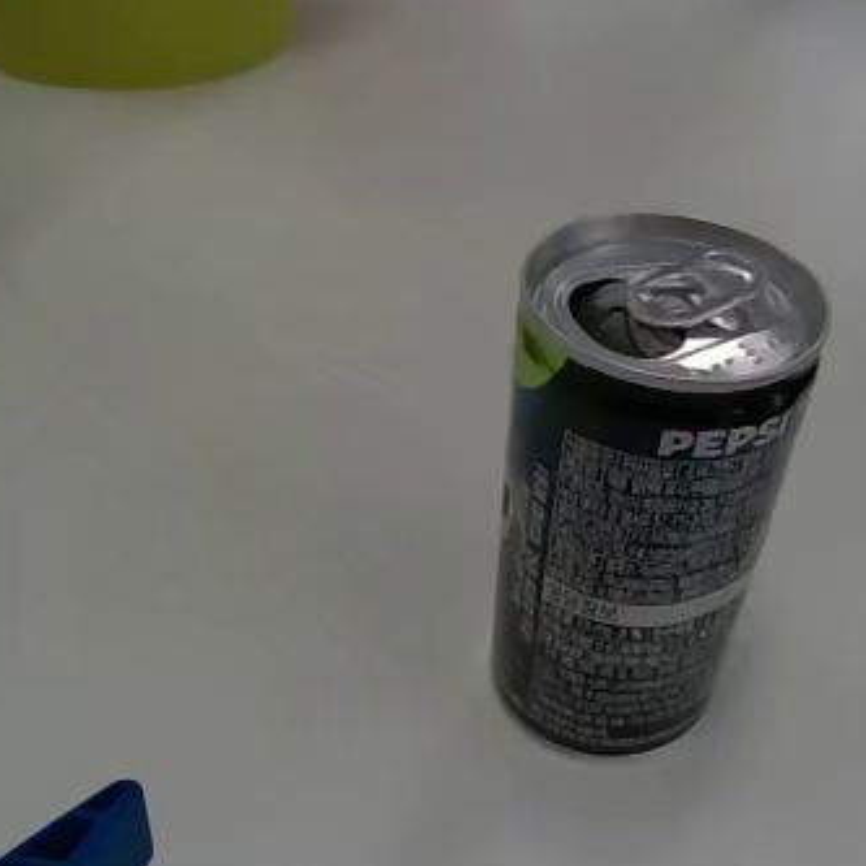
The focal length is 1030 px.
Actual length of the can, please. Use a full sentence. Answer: From one end to the other, the can is roughly 4.4 inches.
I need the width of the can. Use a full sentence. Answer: Width-wise, the can comes in at 1.9 inches.
